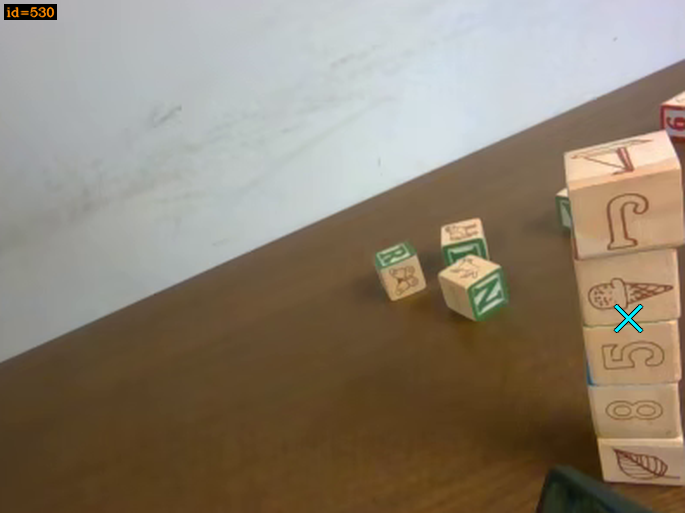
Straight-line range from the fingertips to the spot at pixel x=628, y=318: 17 cm.
